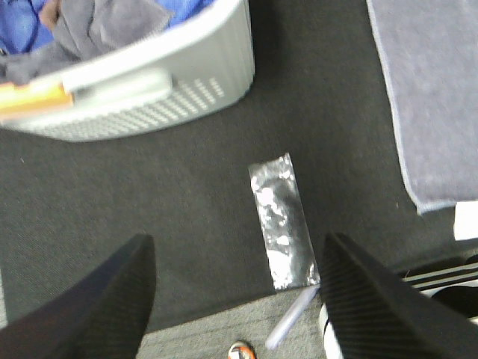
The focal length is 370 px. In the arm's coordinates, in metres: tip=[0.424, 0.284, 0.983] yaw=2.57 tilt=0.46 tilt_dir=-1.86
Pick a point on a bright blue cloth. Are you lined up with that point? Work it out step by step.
Bright blue cloth: at (22, 31)
Going straight down, the gripper lands at: (264, 214)
Error right in the picture ≈ -0.238 m
Error up in the picture ≈ 0.175 m
Picture right, in the arm's axes = (cos(yaw), sin(yaw)) = (cos(2.57), sin(2.57)) = (-0.841, 0.541)
Picture up, in the arm's axes = (-sin(yaw), cos(yaw)) = (-0.541, -0.841)
Move = error right · picture right + error up · picture up = -0.238 · (-0.841, 0.541) + 0.175 · (-0.541, -0.841) = (0.105, -0.276) m
New position = tip + move = (0.424, 0.284) + (0.105, -0.276) = (0.529, 0.008) m
Distance to move = √(0.105² + (-0.276)²) = 0.295 m
Lined up (within 0.02 m)? 0.295 ≥ 0.02, so no
